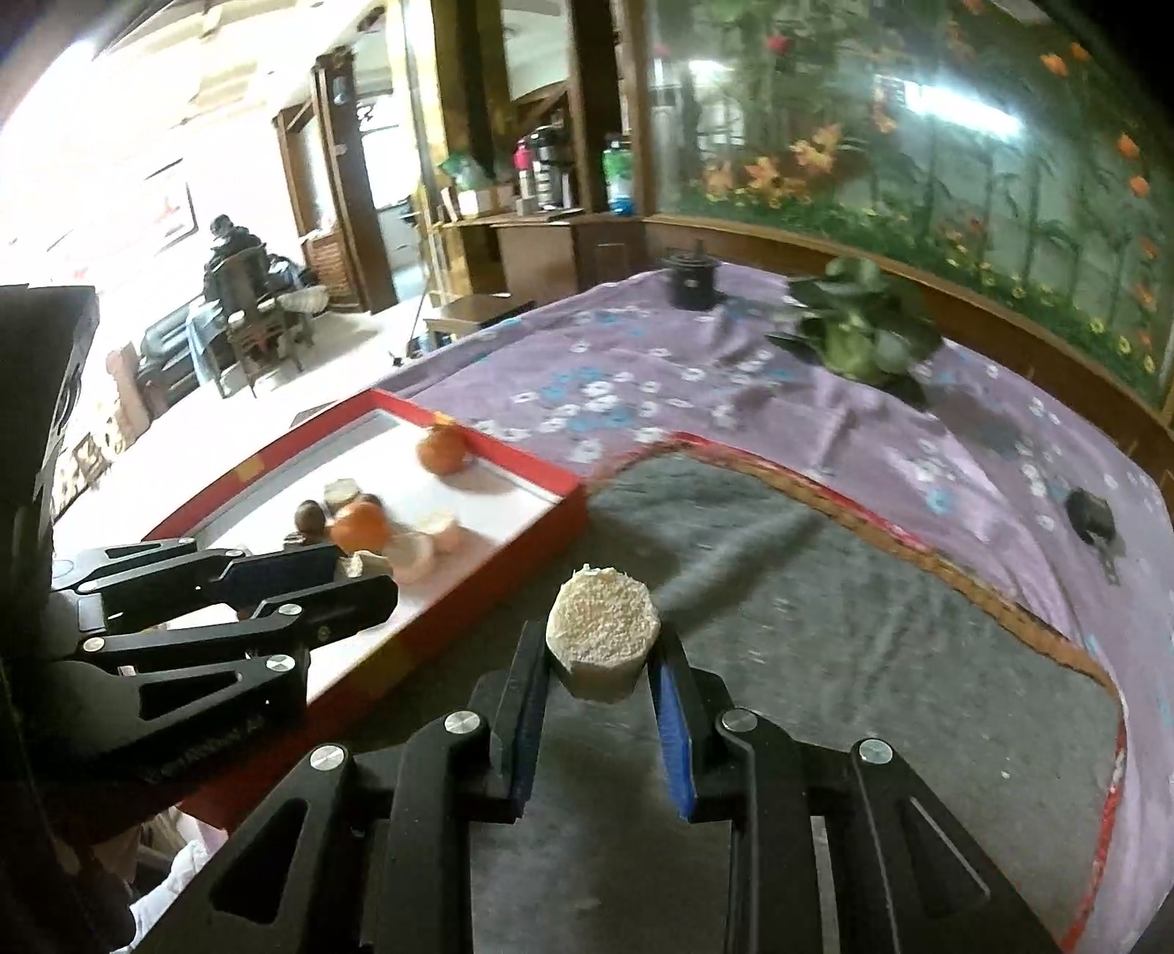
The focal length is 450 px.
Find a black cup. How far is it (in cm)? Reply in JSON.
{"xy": [691, 283], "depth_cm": 48.5}
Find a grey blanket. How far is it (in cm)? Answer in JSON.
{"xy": [844, 630], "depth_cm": 19.3}
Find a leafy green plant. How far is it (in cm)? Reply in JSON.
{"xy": [855, 334], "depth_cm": 33.0}
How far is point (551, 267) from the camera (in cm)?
147.7
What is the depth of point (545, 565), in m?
0.235
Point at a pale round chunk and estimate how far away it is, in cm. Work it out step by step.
Position in the image: (604, 635)
Opposite edges: (573, 695), (626, 574)
Span in pixels = sqrt((626 - 573)^2 + (695 - 574)^2) = 132 px
Real span ≈ 3.3 cm
Depth = focal length * real span / span in pixels = 450 * 3.3 / 132 = 11.2 cm
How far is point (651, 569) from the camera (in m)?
0.229
